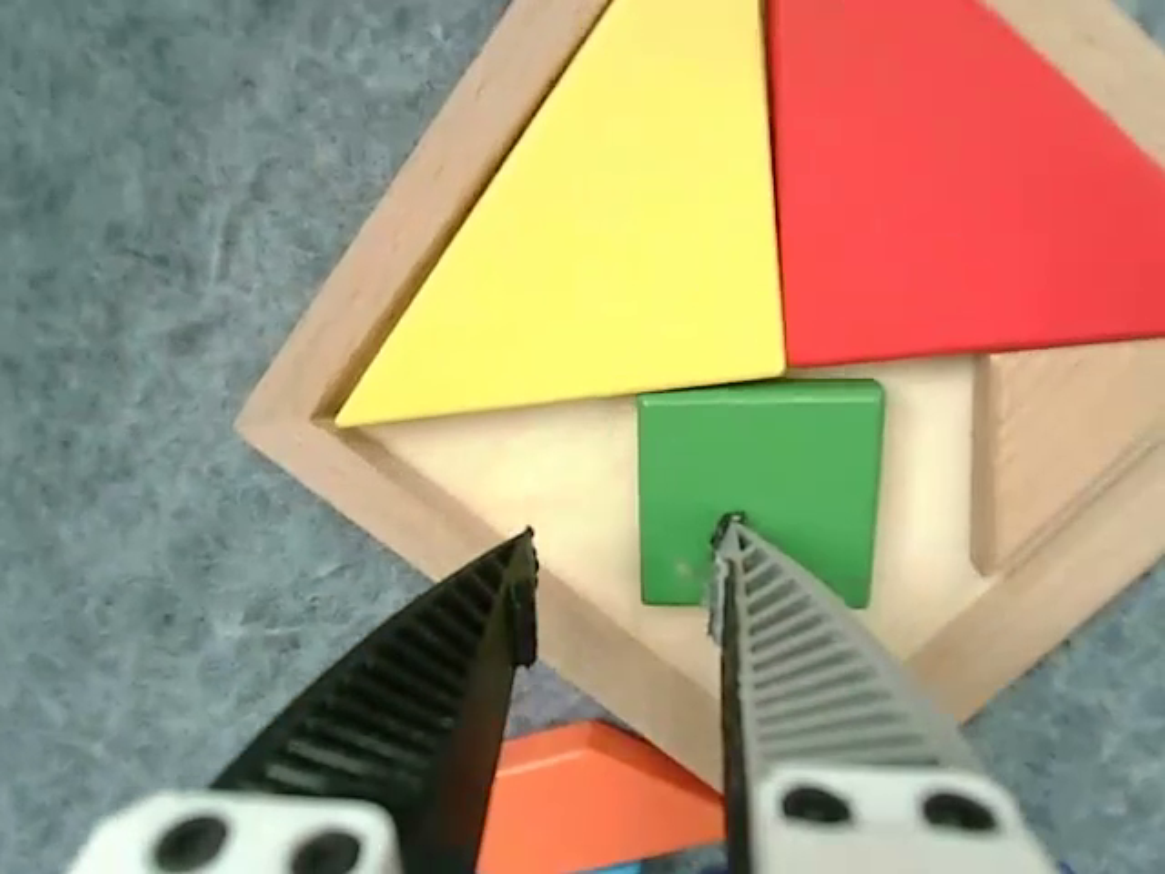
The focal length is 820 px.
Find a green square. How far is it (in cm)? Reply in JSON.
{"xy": [761, 483], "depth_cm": 12.5}
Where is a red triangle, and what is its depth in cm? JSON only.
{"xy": [949, 181], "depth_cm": 10.9}
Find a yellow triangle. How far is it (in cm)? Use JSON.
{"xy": [619, 239], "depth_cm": 11.5}
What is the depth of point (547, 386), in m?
0.123
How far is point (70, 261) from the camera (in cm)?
13.5
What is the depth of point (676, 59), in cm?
10.8
